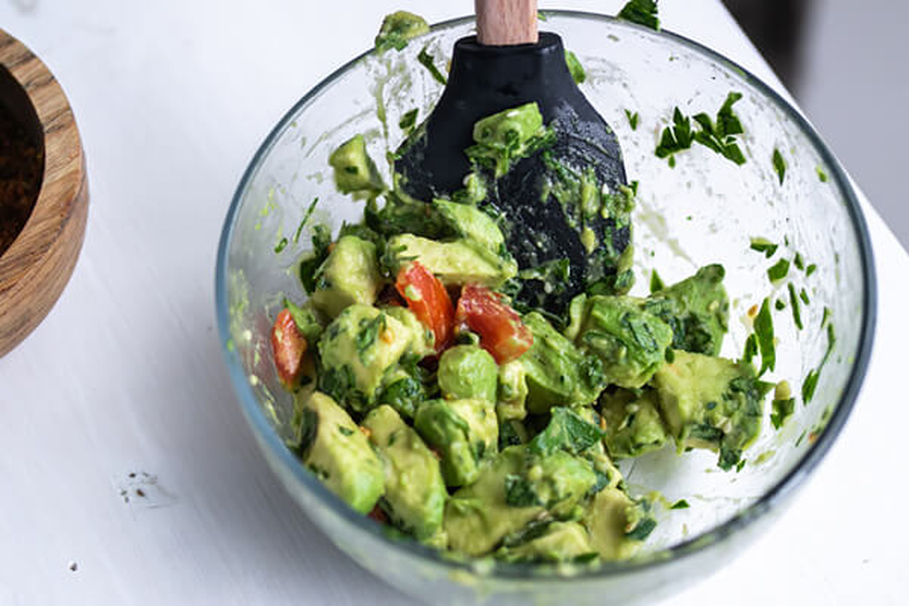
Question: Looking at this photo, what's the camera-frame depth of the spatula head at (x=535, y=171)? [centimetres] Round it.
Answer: It's about 44 cm away.

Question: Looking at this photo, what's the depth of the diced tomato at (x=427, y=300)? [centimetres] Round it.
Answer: It's about 42 cm away.

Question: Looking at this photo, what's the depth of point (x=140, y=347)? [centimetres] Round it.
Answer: It's about 46 cm away.

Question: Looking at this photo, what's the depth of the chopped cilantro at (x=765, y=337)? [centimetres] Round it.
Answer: It's about 44 cm away.

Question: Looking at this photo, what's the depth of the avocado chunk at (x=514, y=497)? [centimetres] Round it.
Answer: It's about 38 cm away.

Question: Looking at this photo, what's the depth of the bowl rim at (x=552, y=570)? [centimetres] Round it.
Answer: It's about 34 cm away.

